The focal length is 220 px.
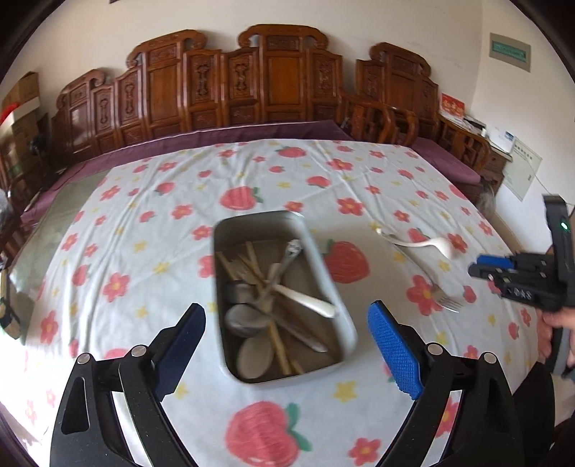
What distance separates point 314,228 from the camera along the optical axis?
360mm

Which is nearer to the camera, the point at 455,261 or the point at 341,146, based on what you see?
the point at 455,261

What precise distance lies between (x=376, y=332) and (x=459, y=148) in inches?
62.83

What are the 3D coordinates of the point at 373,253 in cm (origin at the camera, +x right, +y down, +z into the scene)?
(13.4, 1.3, 32.7)

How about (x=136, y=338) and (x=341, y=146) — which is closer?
(x=136, y=338)

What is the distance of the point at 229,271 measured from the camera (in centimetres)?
27.4

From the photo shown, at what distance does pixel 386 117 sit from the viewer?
69.5 centimetres

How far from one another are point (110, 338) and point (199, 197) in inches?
12.14

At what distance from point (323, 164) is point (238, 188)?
226 millimetres

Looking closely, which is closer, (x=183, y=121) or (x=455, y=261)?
(x=455, y=261)

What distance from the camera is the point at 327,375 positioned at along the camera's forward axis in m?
0.204

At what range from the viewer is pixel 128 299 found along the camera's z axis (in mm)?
248

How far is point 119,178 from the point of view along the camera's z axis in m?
0.490

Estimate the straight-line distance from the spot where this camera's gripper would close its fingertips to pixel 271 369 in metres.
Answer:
0.112

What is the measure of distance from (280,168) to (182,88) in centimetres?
101.0

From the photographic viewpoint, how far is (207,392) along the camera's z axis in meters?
0.184

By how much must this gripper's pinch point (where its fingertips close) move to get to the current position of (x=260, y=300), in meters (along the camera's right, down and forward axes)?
(-0.031, 0.031, 0.124)

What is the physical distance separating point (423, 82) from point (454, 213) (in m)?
1.358

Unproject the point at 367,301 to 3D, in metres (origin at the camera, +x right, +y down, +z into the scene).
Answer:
(0.104, 0.075, 0.268)

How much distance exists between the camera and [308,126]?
1.071 metres

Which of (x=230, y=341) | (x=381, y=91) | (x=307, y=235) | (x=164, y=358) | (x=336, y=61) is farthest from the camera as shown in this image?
(x=381, y=91)

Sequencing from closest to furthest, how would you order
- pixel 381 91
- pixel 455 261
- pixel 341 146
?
pixel 455 261 → pixel 341 146 → pixel 381 91

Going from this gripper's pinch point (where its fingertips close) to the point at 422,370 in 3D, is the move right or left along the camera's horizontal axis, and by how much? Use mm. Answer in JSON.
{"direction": "right", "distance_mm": 50}

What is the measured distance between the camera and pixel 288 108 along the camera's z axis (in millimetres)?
1102

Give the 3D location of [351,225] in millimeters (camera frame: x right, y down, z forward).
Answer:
(111, -34, 370)

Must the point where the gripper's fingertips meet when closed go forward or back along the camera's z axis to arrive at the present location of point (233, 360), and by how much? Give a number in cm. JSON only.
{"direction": "forward", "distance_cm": 6.2}

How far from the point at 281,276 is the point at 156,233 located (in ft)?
0.771
